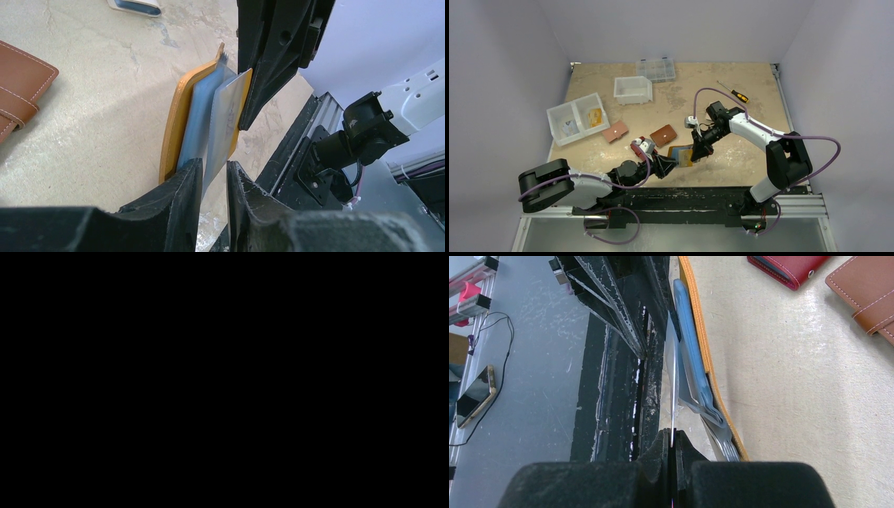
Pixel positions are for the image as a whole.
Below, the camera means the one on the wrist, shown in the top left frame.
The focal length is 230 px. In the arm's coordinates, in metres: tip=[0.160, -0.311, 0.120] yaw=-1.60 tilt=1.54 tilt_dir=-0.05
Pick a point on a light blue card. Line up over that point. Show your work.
Light blue card: at (198, 117)
Spot straight below the gripper: (207, 170)
Error right in the image ~ -0.026 m
Error up in the image ~ 0.007 m
Image right, in the arm's axes = (cos(yaw), sin(yaw)) = (cos(-1.60), sin(-1.60)) = (-0.029, -1.000)
Image up, in the arm's axes = (-sin(yaw), cos(yaw)) = (1.000, -0.029)
Move = error right * image right + error up * image up = -0.026 * (-0.029, -1.000) + 0.007 * (1.000, -0.029) = (0.008, 0.026) m
Goal = tip + move = (0.160, -0.311) + (0.008, 0.026) = (0.168, -0.285) m
Length of the move = sqrt(0.008**2 + 0.026**2) = 0.027 m
Already lined up (within 0.02 m)? 0.027 >= 0.02, so no
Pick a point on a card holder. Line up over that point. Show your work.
Card holder: at (173, 126)
Spot straight below the gripper: (207, 170)
Error right in the image ~ -0.039 m
Error up in the image ~ -0.002 m
Image right, in the arm's axes = (cos(yaw), sin(yaw)) = (cos(-1.60), sin(-1.60)) = (-0.029, -1.000)
Image up, in the arm's axes = (-sin(yaw), cos(yaw)) = (1.000, -0.029)
Move = error right * image right + error up * image up = -0.039 * (-0.029, -1.000) + (-0.002) * (1.000, -0.029) = (-0.001, 0.039) m
Goal = tip + move = (0.160, -0.311) + (-0.001, 0.039) = (0.159, -0.272) m
Length of the move = sqrt((-0.001)**2 + 0.039**2) = 0.039 m
Already lined up (within 0.02 m)? 0.039 >= 0.02, so no
